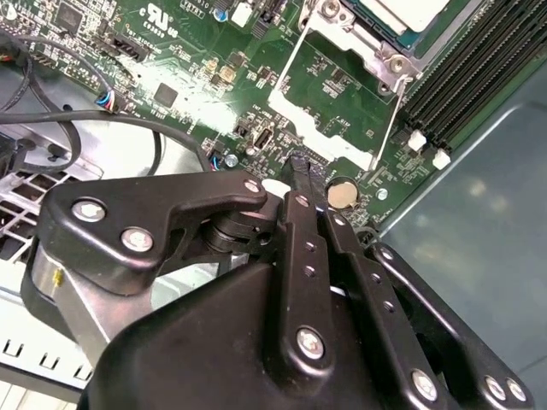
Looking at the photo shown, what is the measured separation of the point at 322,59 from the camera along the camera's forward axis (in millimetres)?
182

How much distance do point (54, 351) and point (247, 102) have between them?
0.172 metres

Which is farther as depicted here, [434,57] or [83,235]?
[434,57]

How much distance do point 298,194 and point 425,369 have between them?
0.233ft

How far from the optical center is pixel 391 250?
0.414 feet

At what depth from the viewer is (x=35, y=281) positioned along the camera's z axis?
74 mm

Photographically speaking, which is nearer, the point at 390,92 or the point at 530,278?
the point at 530,278

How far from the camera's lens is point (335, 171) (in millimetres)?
217

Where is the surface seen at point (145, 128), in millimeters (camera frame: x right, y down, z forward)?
(-80, -48, 215)

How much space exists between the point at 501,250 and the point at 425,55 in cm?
10.7

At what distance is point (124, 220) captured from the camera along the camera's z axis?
0.238 ft

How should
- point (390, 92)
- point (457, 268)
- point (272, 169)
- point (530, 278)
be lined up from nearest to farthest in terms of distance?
point (530, 278) → point (457, 268) → point (390, 92) → point (272, 169)

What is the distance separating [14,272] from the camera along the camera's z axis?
15.6cm

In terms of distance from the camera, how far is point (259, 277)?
0.276ft

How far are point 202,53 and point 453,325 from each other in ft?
0.553

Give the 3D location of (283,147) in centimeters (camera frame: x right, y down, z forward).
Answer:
(0.7, -3.4, 20.8)

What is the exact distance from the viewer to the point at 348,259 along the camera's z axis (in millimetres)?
101

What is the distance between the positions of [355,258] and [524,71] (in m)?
0.168

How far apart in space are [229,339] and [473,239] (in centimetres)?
15.3

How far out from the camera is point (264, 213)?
0.376 ft

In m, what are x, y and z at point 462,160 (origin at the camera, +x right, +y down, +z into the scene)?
(0.115, -0.026, 0.203)

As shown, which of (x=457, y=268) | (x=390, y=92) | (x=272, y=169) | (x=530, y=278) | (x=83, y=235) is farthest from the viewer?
(x=272, y=169)
